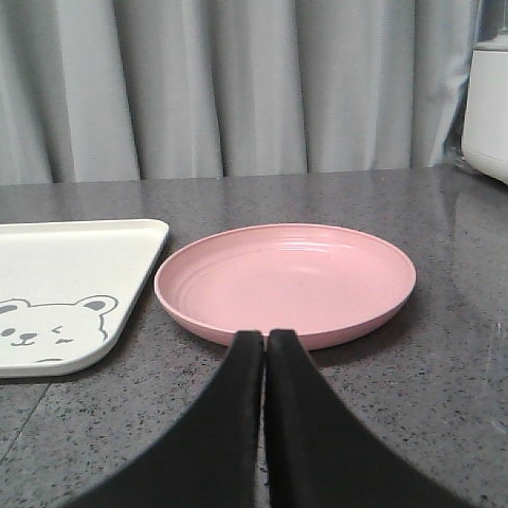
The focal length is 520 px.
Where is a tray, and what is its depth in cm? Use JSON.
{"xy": [30, 298], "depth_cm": 43.0}
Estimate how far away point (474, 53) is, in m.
0.683
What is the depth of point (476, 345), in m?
0.351
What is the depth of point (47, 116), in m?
0.785
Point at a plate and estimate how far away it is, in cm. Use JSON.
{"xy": [328, 283], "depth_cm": 42.8}
